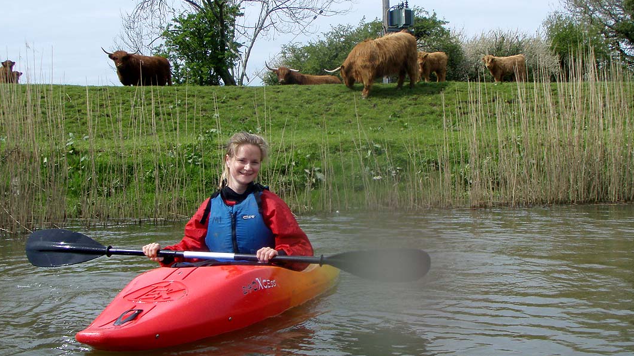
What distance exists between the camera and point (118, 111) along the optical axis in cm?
1435

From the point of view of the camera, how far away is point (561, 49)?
25.1 metres

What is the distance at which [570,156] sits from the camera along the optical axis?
9.31 meters

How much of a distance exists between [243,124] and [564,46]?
15.4 metres

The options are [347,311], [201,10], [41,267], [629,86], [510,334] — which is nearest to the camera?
[510,334]

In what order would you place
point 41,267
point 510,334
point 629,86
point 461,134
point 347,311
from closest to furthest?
point 510,334 → point 347,311 → point 41,267 → point 629,86 → point 461,134

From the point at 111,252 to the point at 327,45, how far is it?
30447mm

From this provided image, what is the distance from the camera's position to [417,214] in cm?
906

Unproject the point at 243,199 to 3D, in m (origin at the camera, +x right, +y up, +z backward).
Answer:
(-0.50, -0.15, -4.97)

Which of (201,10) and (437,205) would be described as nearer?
(437,205)

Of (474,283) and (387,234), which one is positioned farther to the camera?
(387,234)

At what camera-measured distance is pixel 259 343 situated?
4144mm

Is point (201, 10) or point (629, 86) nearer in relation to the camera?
point (629, 86)

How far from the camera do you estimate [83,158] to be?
10.3m

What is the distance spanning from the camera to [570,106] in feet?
30.4

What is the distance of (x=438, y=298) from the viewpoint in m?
4.97

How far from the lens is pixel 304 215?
9.51m

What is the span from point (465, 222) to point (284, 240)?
13.2 feet

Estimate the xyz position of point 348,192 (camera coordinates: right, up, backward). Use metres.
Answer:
(0.43, -0.19, -9.79)

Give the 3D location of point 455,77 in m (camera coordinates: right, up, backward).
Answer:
(4.87, 3.53, -25.36)

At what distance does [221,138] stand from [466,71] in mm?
15091

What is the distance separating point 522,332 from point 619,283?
5.01 feet

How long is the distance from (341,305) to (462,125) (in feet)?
17.9
